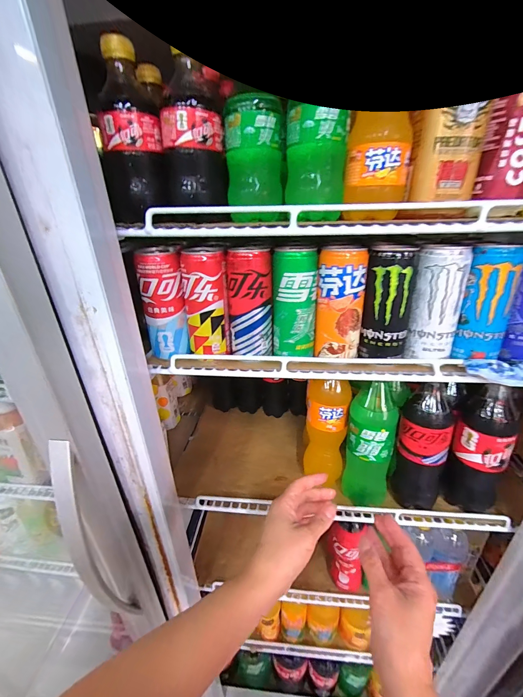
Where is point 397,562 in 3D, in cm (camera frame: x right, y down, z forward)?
(15.7, 24.8, 34.3)

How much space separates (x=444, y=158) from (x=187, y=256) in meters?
0.28

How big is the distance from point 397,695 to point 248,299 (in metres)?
0.40

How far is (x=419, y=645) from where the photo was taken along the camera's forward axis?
0.27m

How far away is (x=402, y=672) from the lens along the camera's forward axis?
0.26 meters

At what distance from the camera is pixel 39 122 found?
0.23 meters

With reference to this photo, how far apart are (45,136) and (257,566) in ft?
1.42

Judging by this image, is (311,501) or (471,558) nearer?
(311,501)

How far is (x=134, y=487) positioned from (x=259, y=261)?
0.36 m

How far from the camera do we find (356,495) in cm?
51.5

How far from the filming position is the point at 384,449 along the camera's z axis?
448 millimetres

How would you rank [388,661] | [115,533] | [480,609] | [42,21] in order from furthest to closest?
[480,609], [115,533], [388,661], [42,21]

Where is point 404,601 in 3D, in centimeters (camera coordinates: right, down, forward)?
(14.0, 24.6, 28.9)

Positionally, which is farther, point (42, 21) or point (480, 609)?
point (480, 609)

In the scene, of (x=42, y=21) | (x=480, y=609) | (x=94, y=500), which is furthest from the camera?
(x=480, y=609)

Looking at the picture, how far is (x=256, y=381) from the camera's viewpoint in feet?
2.26

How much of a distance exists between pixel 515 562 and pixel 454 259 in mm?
486

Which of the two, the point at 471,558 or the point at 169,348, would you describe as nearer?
the point at 169,348

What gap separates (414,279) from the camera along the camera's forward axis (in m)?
0.35

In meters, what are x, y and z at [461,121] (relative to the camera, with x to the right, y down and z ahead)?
(0.180, -0.205, 0.268)

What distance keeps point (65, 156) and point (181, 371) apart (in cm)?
25.5

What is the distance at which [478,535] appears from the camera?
0.57m

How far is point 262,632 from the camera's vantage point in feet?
2.42
